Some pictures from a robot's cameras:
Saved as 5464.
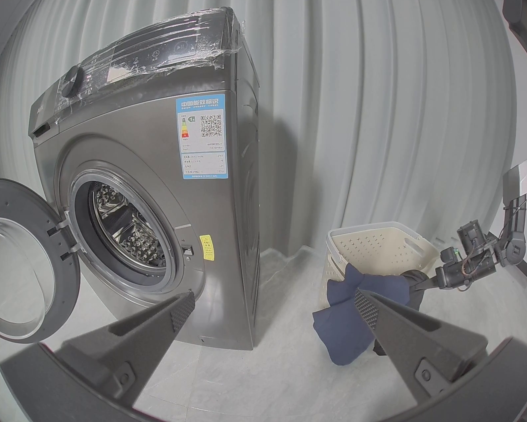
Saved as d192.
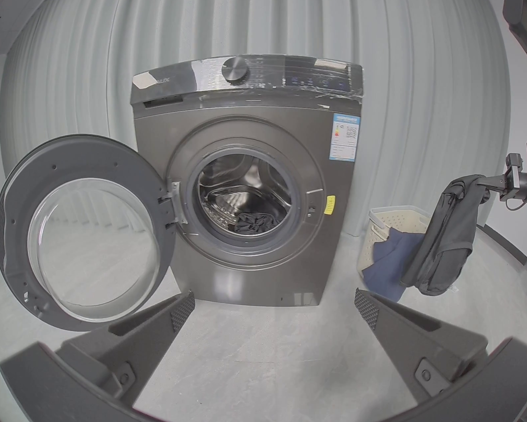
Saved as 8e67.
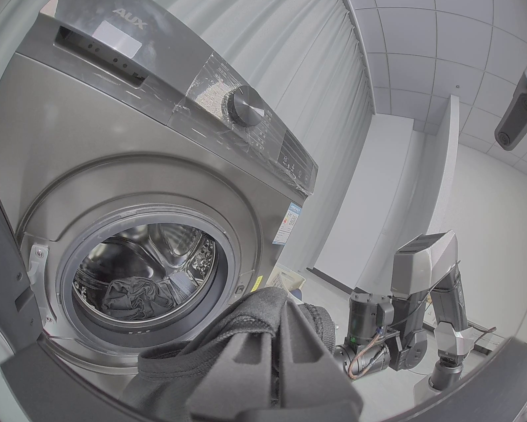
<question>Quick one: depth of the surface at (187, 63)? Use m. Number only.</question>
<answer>0.149</answer>
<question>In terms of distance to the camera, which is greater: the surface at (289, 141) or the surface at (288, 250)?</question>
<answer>surface at (288, 250)</answer>
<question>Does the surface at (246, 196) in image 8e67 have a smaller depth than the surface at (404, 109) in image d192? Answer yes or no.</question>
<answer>Yes.</answer>
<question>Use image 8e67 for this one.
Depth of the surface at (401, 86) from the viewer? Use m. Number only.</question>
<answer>1.605</answer>
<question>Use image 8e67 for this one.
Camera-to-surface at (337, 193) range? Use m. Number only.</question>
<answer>2.161</answer>
